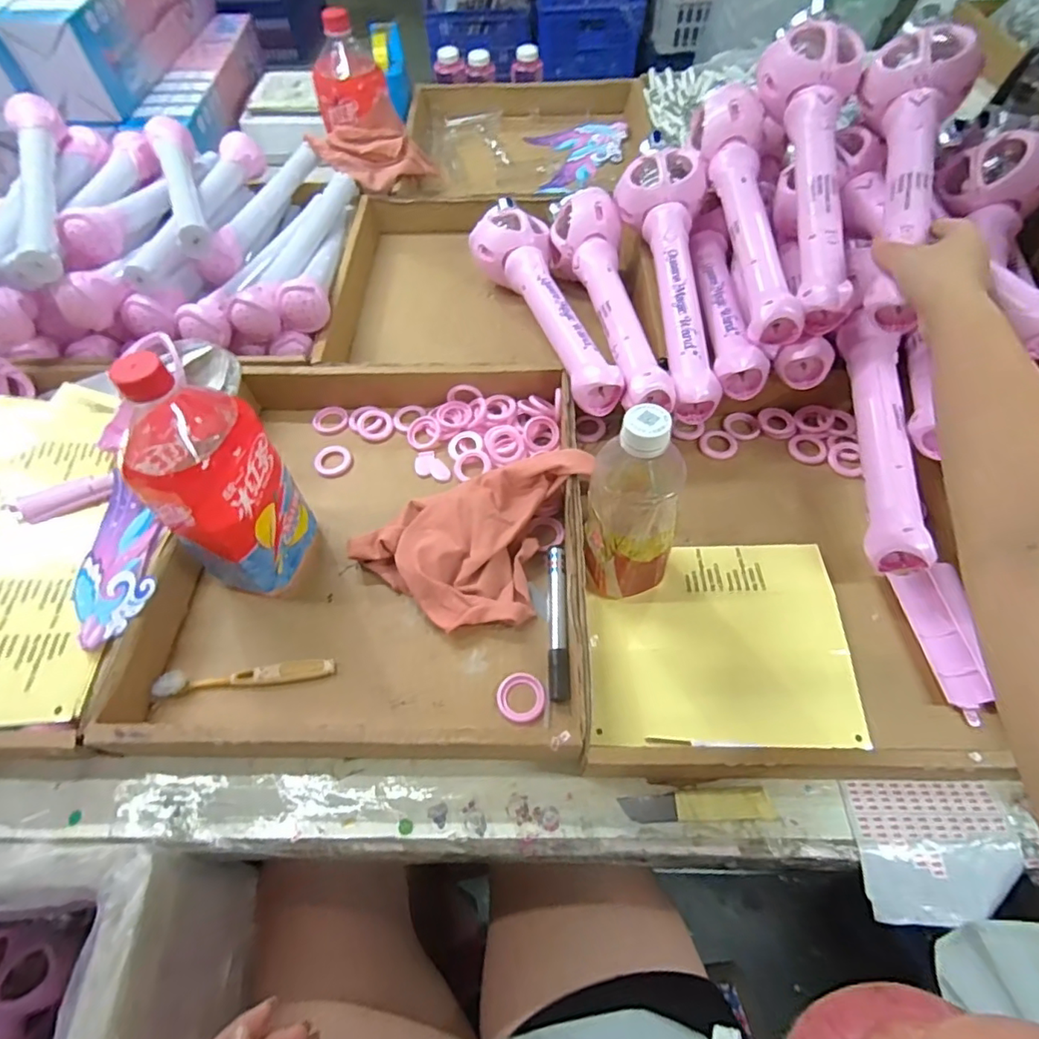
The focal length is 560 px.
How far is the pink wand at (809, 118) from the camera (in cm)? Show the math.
Edge pixels: (825, 19), (807, 335)
Physical size ≈ 31.4 cm
Size in pixels = √((825 − 807)² + (335 − 19)²) = 317 px
Distance = focal length × physical size / size in pixels = 560 × 31.4 / 317 = 55.5 cm
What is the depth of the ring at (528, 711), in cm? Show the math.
Edge pixels: (521, 672), (521, 725)
Physical size ≈ 4.1 cm
Size in pixels = 725 − 672 = 53 px
Distance = focal length × physical size / size in pixels = 560 × 4.1 / 53 = 43.3 cm
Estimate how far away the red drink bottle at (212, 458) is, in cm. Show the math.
Edge pixels: (113, 363), (301, 567)
Physical size ≈ 21.3 cm
Size in pixels = √((301 − 113)² + (567 − 363)²) = 277 px
Distance = focal length × physical size / size in pixels = 560 × 21.3 / 277 = 43.1 cm
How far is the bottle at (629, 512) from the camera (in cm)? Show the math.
Edge pixels: (650, 403), (613, 598)
Physical size ≈ 15.0 cm
Size in pixels = √((650 − 613)² + (598 − 403)²) = 198 px
Distance = focal length × physical size / size in pixels = 560 × 15.0 / 198 = 42.4 cm
